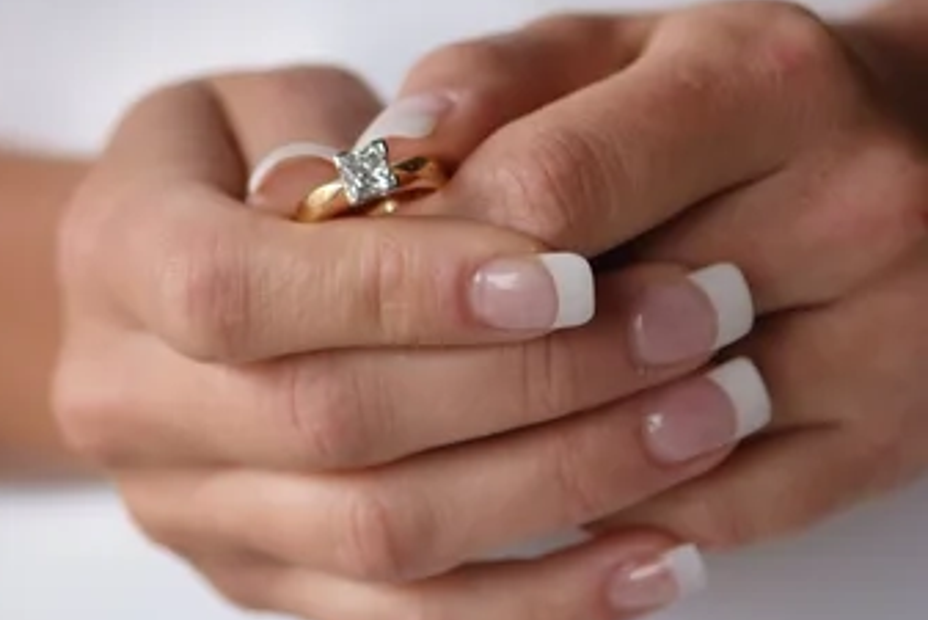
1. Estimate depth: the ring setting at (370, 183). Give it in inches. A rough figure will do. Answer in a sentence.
The scene depth at the ring setting at (370, 183) is 13 in.
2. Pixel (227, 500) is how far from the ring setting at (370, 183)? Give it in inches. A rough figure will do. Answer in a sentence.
Pixel (227, 500) lies at a distance from the ring setting at (370, 183) of about 2 in.
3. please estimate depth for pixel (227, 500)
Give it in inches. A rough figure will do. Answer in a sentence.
Pixel (227, 500) is at a depth of 14 in.
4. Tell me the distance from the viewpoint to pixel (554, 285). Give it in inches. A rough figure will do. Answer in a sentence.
Looking through the camera, pixel (554, 285) is about 13 in away.
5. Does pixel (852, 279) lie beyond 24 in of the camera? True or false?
False.
